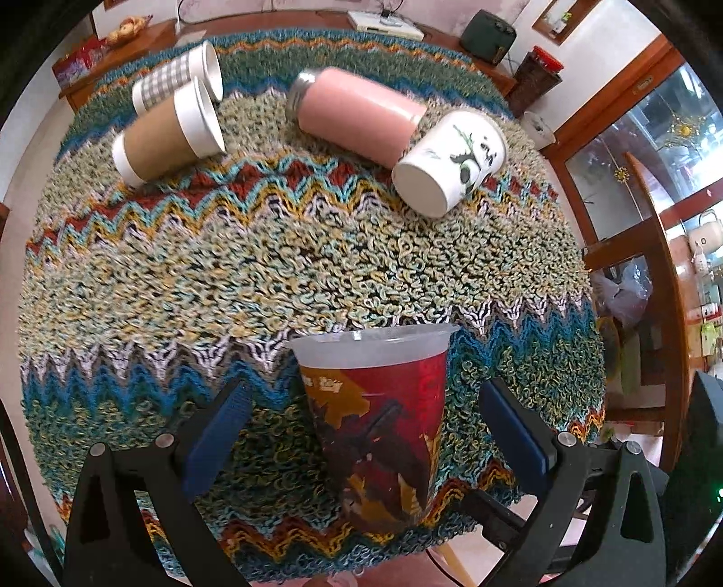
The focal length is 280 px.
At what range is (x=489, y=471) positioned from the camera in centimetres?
18.6

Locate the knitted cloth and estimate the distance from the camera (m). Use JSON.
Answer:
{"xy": [271, 253], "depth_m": 0.186}

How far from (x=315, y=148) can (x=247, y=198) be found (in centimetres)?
7.6

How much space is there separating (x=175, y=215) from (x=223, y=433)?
6.75 inches

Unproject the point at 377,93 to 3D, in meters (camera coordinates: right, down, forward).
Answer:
(0.011, -0.156, 0.165)

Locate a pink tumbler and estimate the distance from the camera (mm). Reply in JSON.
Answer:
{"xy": [357, 110], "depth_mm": 167}

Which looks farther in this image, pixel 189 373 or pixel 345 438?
pixel 189 373

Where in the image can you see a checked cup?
(178, 74)

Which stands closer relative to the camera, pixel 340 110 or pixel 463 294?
pixel 340 110

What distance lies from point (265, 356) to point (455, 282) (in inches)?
5.98

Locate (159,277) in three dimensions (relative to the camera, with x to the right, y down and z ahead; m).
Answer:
(-0.146, -0.017, 0.161)

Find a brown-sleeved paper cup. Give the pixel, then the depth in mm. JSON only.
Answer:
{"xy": [169, 135], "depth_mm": 133}

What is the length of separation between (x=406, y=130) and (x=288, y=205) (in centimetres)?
10.3

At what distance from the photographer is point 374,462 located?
0.361 feet

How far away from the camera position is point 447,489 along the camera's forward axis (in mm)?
176

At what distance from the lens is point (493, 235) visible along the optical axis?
23.7 centimetres

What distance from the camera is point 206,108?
16.7 cm

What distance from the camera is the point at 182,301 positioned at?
16.1 centimetres

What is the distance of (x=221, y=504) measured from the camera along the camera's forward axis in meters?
0.137

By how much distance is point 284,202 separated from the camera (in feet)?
0.637

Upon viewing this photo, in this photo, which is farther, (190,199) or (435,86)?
(435,86)

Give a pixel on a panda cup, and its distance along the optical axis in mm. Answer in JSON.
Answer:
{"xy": [452, 165], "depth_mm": 170}
